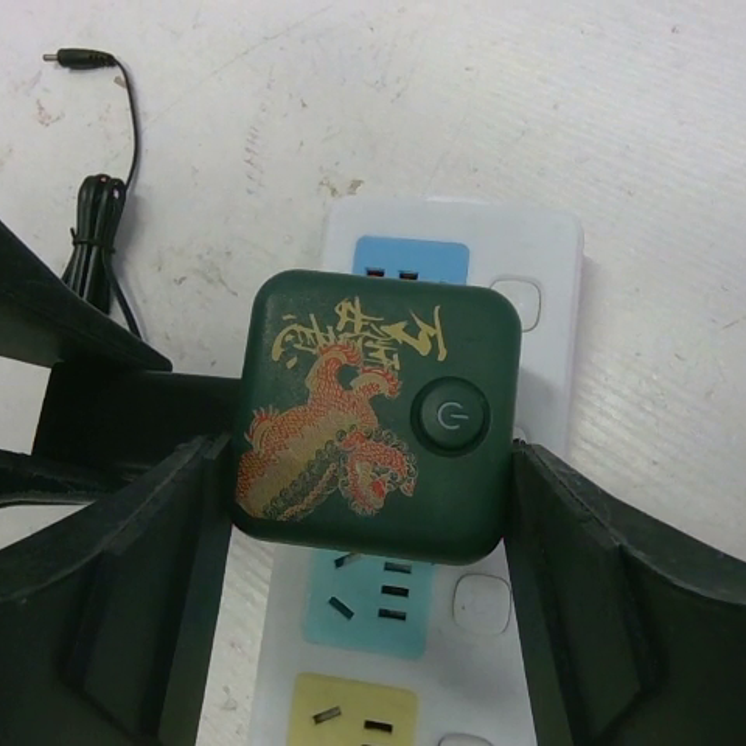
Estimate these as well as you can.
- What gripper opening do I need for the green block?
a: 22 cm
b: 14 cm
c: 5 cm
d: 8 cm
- c: 5 cm
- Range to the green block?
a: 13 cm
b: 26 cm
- a: 13 cm
